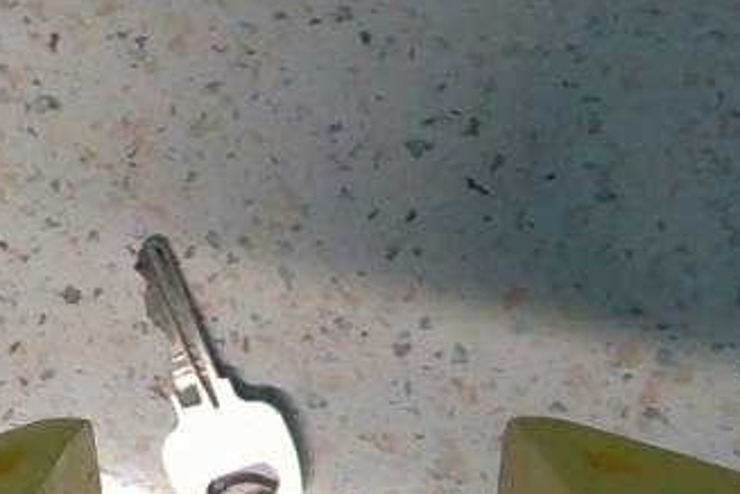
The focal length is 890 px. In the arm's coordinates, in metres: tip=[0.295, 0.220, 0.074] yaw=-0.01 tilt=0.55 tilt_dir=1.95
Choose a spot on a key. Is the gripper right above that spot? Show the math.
Key: at (231, 463)
Spot straight below the gripper: (377, 351)
Offset right in the image ≈ -0.026 m
Offset up in the image ≈ -0.021 m
Image right, in the arm's axes = (cos(yaw), sin(yaw)) = (cos(-0.01), sin(-0.01)) = (1.000, -0.010)
Image up, in the arm's axes = (-sin(yaw), cos(yaw)) = (0.010, 1.000)
Move = offset right * image right + offset up * image up = -0.026 * (1.000, -0.010) + (-0.021) * (0.010, 1.000) = (-0.026, -0.021) m
Target = tip + move = (0.295, 0.220) + (-0.026, -0.021) = (0.269, 0.199) m
Distance to move = sqrt((-0.026)^2 + (-0.021)^2) = 0.033 m
Lined up (within 0.02 m)? 0.033 >= 0.02, so no
